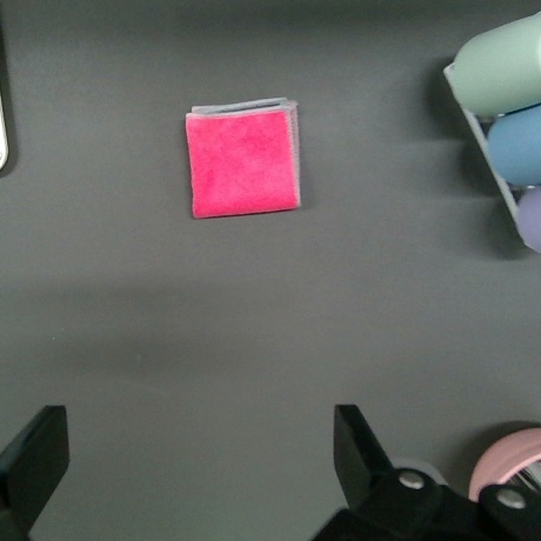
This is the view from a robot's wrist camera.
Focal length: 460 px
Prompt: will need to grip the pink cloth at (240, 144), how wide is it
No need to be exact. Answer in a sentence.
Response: A gripper closing on the pink cloth at (240, 144) needs an opening of about 119 mm.

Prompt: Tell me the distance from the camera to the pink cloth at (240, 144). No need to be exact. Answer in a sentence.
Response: From the viewpoint of this photo, the pink cloth at (240, 144) is 501 mm away.

